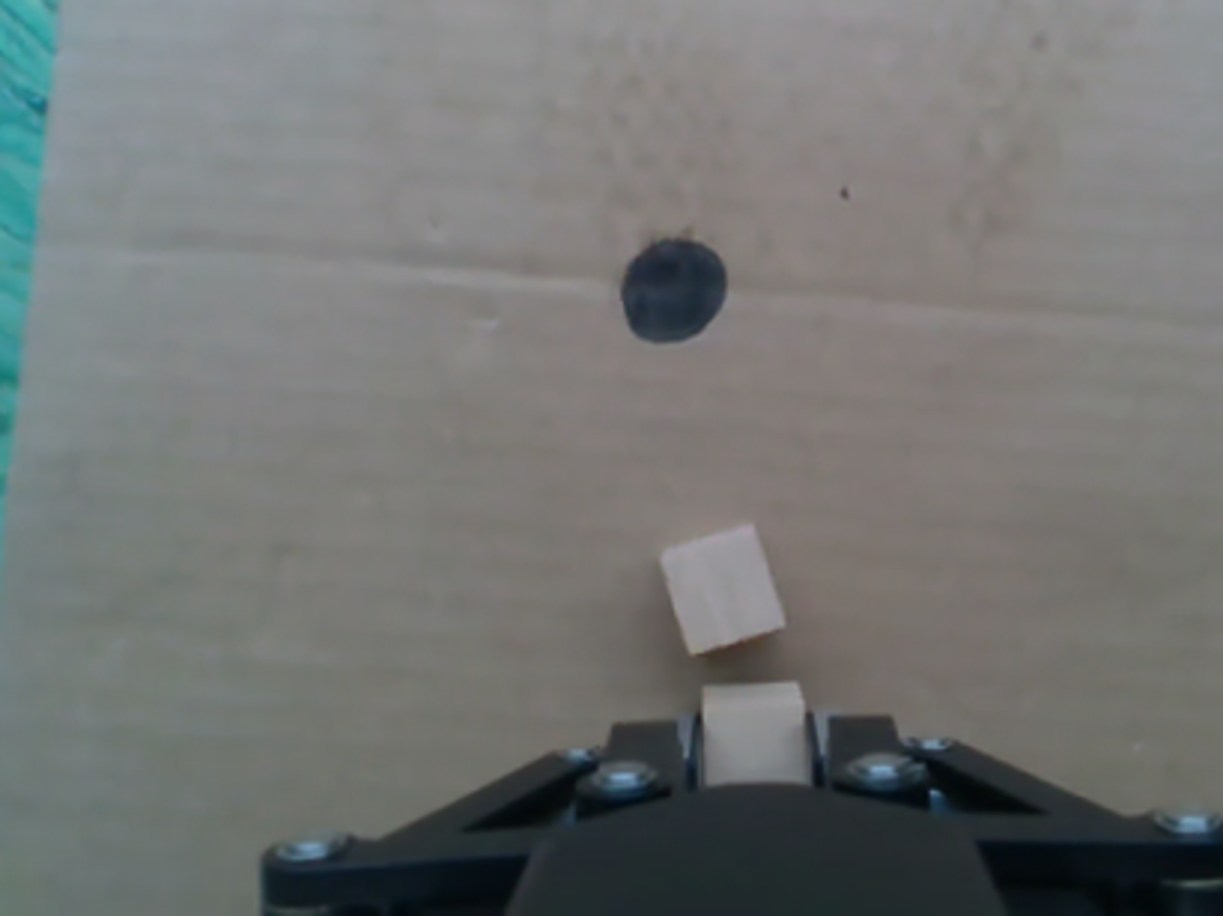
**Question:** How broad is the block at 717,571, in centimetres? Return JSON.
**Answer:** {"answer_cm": 1.9}

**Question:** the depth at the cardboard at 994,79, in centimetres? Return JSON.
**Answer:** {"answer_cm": 28.4}

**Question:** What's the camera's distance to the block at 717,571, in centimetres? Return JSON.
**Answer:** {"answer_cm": 26.8}

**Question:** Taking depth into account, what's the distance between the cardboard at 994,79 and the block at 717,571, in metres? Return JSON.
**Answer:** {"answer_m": 0.118}

